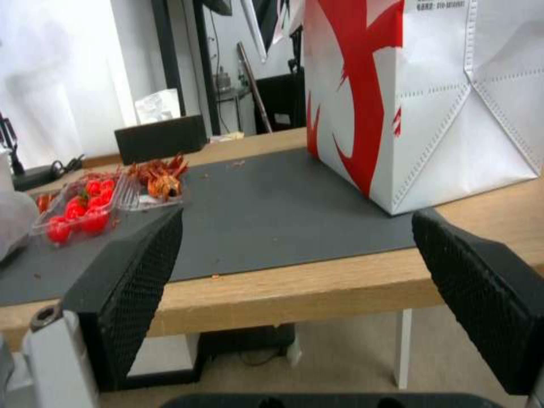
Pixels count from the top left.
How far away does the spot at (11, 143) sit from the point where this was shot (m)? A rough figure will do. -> 0.74
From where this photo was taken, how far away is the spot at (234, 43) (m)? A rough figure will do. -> 2.67
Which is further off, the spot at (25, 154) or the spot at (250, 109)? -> spot at (250, 109)
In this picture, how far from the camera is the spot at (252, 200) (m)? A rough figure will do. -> 0.39
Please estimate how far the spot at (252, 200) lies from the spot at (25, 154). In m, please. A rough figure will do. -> 0.93
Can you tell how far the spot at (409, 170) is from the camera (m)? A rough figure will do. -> 0.28
